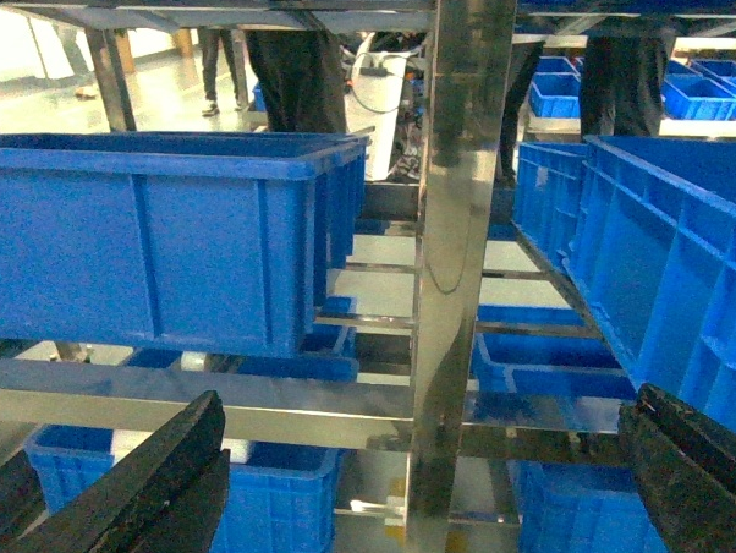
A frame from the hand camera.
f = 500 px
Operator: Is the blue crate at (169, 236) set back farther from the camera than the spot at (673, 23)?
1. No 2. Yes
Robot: 1.
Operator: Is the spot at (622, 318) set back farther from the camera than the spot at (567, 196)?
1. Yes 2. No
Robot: 2.
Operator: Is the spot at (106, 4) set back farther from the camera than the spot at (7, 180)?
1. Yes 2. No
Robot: 1.
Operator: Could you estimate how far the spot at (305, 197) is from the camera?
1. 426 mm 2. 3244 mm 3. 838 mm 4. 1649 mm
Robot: 1.
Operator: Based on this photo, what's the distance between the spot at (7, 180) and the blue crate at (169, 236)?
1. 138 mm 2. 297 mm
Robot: 1.
